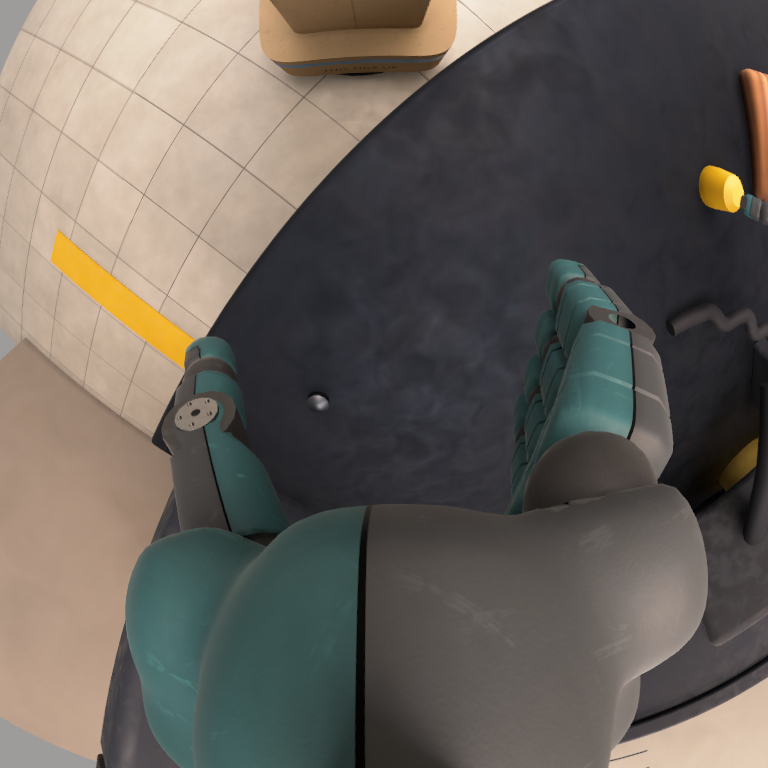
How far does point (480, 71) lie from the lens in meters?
0.244

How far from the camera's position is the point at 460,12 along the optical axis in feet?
1.796

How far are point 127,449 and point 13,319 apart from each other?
3.766 feet

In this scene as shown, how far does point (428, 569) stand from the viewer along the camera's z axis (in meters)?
0.027

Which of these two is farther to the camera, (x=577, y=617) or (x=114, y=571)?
(x=114, y=571)

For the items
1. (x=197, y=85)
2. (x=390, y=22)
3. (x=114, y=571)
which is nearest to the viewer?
(x=390, y=22)

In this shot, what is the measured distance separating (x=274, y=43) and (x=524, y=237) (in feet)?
2.708

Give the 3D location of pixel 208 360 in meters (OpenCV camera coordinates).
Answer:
(-0.083, -0.011, 0.145)

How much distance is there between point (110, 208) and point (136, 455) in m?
1.291

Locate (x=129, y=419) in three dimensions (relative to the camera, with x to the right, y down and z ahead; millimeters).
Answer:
(-1472, 205, 1547)

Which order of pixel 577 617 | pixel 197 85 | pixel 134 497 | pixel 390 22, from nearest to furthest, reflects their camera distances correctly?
pixel 577 617, pixel 390 22, pixel 197 85, pixel 134 497

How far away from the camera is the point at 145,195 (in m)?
0.872

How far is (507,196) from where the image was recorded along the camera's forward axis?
338mm

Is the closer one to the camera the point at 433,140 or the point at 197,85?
the point at 433,140

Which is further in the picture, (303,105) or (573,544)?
(303,105)

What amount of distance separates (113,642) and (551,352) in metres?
1.845

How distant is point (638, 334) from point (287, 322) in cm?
42.3

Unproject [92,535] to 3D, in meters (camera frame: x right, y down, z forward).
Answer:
(-1.391, 0.723, 1.055)

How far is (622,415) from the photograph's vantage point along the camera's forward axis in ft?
0.166

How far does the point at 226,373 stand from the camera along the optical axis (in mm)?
147

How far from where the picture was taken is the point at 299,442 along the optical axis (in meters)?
0.584

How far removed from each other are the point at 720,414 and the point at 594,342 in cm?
100.7

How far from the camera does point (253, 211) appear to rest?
3.163ft
